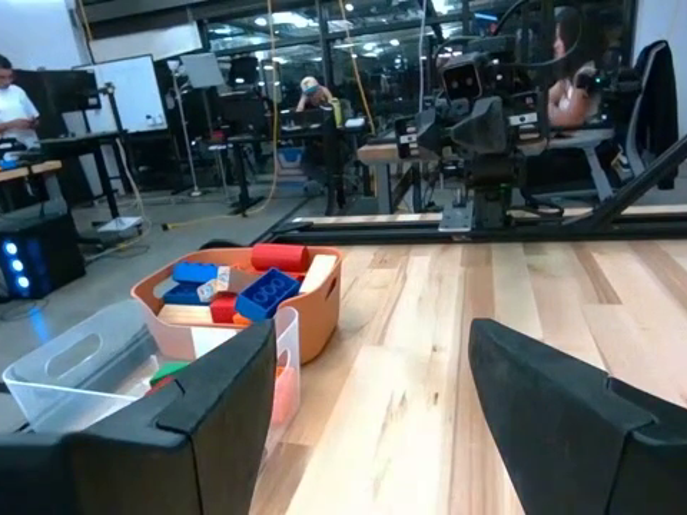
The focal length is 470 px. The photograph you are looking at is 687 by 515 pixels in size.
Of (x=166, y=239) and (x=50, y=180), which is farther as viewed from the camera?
(x=166, y=239)

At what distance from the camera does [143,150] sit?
16.509 ft

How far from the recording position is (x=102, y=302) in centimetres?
316.8

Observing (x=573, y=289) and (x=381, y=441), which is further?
(x=573, y=289)

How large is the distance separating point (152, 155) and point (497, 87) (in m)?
5.168

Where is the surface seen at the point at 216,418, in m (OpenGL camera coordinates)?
(-0.018, -0.023, -0.067)

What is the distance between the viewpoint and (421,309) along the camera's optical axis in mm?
504

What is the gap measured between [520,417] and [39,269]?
13.594ft

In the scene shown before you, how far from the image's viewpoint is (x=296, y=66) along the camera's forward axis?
4.019m

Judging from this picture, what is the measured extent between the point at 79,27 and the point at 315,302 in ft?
17.040

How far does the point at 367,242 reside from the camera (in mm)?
736

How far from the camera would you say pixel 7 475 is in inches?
1.38

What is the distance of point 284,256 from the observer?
0.518 meters

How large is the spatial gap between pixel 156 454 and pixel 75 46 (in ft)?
18.222

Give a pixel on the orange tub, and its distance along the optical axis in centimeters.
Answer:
(315, 322), 44.6 centimeters

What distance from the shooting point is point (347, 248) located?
723mm

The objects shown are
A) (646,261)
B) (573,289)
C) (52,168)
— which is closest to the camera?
(573,289)

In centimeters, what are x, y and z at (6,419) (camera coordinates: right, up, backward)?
(-149.0, -71.8, -197.7)
